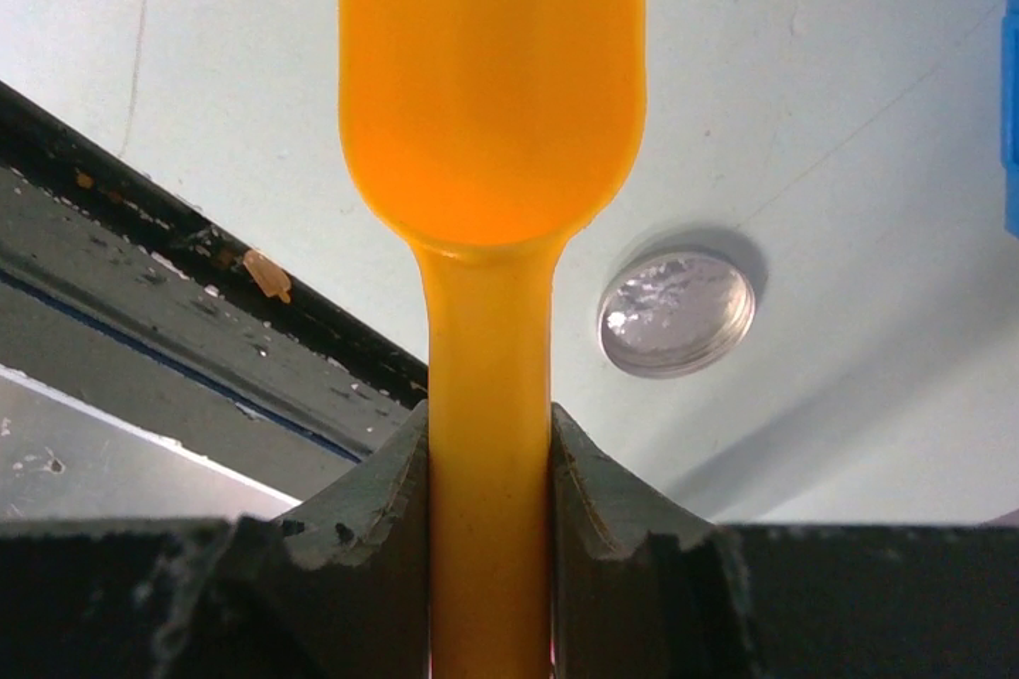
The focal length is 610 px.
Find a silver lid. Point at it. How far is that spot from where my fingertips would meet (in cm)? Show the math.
Where the fingertips would meet: at (488, 413), depth ≈ 14.9 cm
Silver lid: at (675, 307), depth ≈ 34.1 cm
Ahead = object depth − fingertip depth = 34.1 − 14.9 = 19.2 cm
Right of the fingertips ≈ 10.4 cm
Down from the fingertips ≈ -3.6 cm
Straight-line distance = √(ahead² + right² + down²) = √(19.2² + 10.4² + (-3.6)²) = 22.1 cm
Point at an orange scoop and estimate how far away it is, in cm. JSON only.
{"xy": [493, 85], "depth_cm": 10.2}
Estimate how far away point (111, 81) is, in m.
0.245
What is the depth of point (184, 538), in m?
0.036
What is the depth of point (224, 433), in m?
0.377
